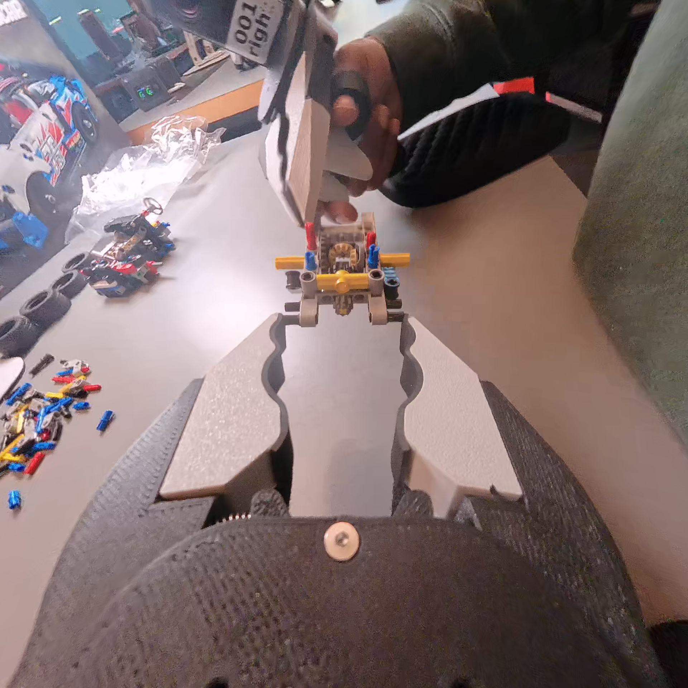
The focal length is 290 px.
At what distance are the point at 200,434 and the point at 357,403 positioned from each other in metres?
0.117

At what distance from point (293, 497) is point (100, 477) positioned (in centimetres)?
14.8

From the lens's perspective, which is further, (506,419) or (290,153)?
(290,153)

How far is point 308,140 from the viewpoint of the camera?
15.6 centimetres

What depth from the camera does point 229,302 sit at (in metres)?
0.276

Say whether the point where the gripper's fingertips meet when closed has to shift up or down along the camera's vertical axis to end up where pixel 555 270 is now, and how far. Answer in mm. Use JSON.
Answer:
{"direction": "up", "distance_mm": 36}

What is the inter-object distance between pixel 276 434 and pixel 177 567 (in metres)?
0.032

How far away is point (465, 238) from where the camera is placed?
238mm

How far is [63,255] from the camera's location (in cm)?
47.4

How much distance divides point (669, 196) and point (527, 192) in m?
0.141

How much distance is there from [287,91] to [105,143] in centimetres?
54.3

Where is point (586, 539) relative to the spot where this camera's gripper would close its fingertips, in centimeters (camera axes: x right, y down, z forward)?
(4.6, 5.1, -9.8)

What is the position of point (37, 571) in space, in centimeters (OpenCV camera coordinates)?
(-18.4, 13.7, 17.4)

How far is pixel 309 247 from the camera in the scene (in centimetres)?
15.6

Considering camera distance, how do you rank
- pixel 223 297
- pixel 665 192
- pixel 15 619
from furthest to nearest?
1. pixel 223 297
2. pixel 15 619
3. pixel 665 192

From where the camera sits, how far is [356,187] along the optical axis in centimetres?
23.0

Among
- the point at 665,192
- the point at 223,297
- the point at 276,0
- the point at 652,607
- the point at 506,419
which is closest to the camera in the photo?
the point at 506,419

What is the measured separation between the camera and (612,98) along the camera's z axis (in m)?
0.579

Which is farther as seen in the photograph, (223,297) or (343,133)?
(223,297)

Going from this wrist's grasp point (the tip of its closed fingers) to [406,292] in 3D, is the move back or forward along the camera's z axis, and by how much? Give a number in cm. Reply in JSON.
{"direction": "forward", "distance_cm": 6.9}

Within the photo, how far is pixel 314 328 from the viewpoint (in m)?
0.227

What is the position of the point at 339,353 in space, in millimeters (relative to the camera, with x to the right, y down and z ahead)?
(-3, 7, 207)

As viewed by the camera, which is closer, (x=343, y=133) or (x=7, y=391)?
(x=343, y=133)

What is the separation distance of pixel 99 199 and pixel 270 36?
40.3cm

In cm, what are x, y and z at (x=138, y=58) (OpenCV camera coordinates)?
(-191.7, -267.0, 269.7)

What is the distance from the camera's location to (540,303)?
0.608 feet

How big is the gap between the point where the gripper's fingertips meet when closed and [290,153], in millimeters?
99
